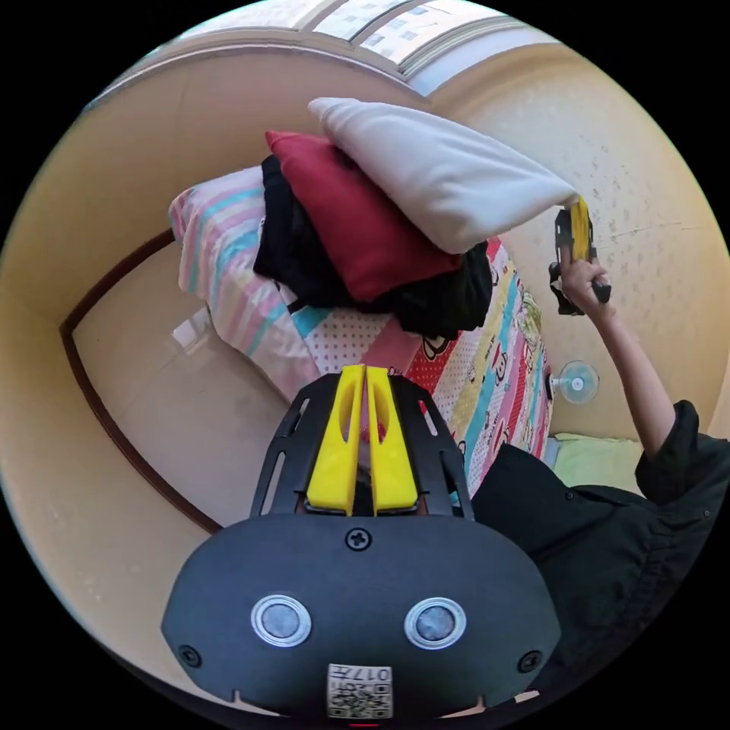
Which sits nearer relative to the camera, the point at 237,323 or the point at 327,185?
the point at 327,185

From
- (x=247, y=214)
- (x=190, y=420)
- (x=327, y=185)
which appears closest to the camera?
(x=327, y=185)

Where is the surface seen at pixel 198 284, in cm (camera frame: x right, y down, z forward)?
(-37.8, -19.7, 35.9)

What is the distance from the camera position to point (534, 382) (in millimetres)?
1149

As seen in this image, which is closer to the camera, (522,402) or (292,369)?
(292,369)

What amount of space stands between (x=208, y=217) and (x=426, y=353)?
0.565m

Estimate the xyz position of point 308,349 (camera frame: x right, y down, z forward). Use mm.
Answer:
(-102, -40, 353)

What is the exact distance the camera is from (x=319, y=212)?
22.2 centimetres

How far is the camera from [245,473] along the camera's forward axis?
0.750 metres

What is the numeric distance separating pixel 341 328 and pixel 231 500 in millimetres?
875

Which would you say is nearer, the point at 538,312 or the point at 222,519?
the point at 222,519

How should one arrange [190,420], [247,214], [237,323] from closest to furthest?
1. [247,214]
2. [237,323]
3. [190,420]

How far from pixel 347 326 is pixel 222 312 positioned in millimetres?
279

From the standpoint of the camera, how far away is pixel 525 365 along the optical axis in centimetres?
107.0

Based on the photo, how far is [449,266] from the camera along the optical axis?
28.9cm

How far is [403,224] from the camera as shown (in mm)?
219

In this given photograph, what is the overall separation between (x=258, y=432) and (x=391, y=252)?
842 mm

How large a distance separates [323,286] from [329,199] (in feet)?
0.411

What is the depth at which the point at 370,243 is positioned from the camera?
220 millimetres

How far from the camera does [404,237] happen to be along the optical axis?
22.2cm

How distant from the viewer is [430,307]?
41.9 cm

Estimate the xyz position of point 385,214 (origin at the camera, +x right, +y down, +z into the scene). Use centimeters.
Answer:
(1.9, -18.6, 21.1)

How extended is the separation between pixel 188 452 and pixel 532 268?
2165mm
